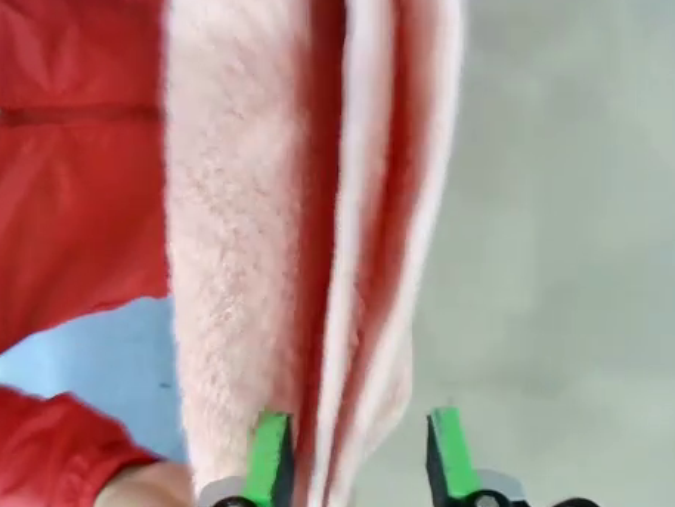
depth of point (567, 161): 48.8 centimeters.
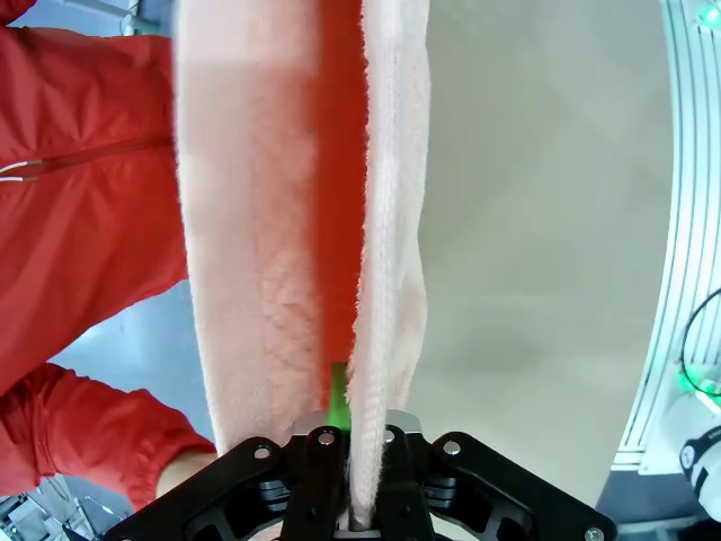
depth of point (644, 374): 58.1 centimeters.
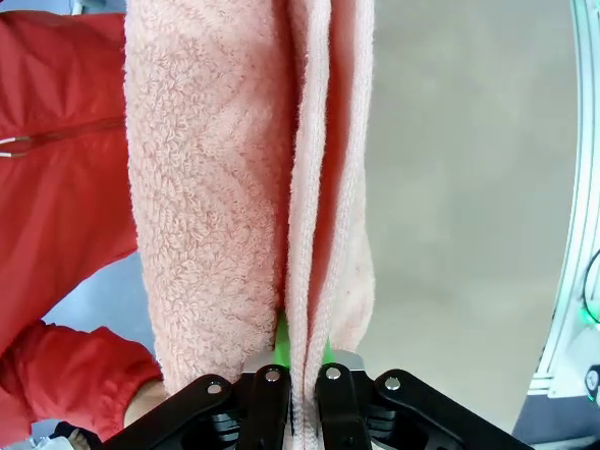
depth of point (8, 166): 27.1 centimeters.
